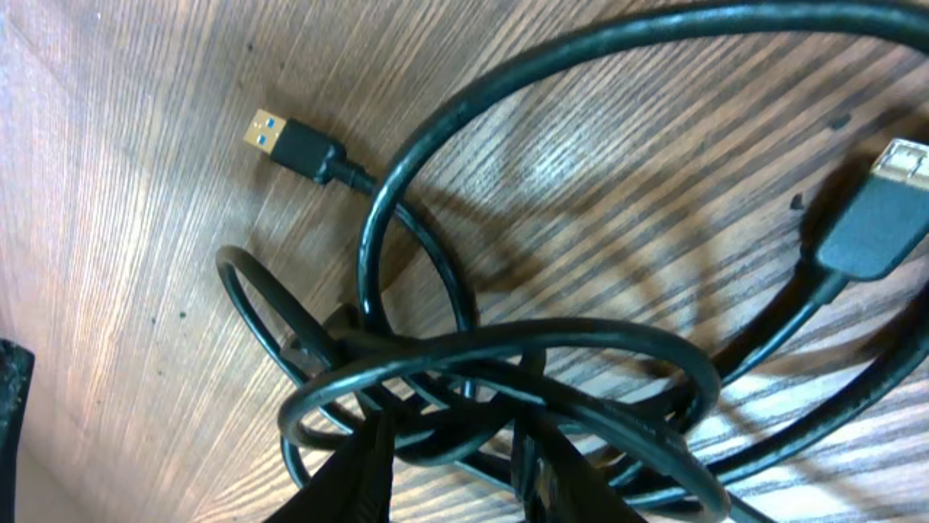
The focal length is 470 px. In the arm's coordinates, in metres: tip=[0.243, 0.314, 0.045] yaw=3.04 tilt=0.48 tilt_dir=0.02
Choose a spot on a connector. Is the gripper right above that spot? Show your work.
Connector: pixel (868, 237)
Where the gripper would land: (546, 303)
Offset right in the image ~ 0.063 m
Offset up in the image ~ 0.038 m
Image right, in the arm's axes = (cos(yaw), sin(yaw)) = (cos(3.04), sin(3.04)) = (-0.995, 0.101)
Image up, in the arm's axes = (-sin(yaw), cos(yaw)) = (-0.101, -0.995)
Move = offset right * image right + offset up * image up = 0.063 * (-0.995, 0.101) + 0.038 * (-0.101, -0.995) = (-0.067, -0.031) m
Target = tip + move = (0.243, 0.314) + (-0.067, -0.031) = (0.176, 0.283) m
Length of the move = sqrt((-0.067)**2 + (-0.031)**2) = 0.074 m
Lined up (within 0.02 m)? 0.074 >= 0.02, so no
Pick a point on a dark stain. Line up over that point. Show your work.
Dark stain: pixel (839, 122)
Where the gripper would land: (546, 303)
Offset right in the image ~ 0.054 m
Offset up in the image ~ 0.057 m
Image right, in the arm's axes = (cos(yaw), sin(yaw)) = (cos(3.04), sin(3.04)) = (-0.995, 0.101)
Image up, in the arm's axes = (-sin(yaw), cos(yaw)) = (-0.101, -0.995)
Move = offset right * image right + offset up * image up = 0.054 * (-0.995, 0.101) + 0.057 * (-0.101, -0.995) = (-0.059, -0.051) m
Target = tip + move = (0.243, 0.314) + (-0.059, -0.051) = (0.184, 0.263) m
Length of the move = sqrt((-0.059)**2 + (-0.051)**2) = 0.078 m
Lined up already (within 0.02 m)? 0.078 >= 0.02, so no
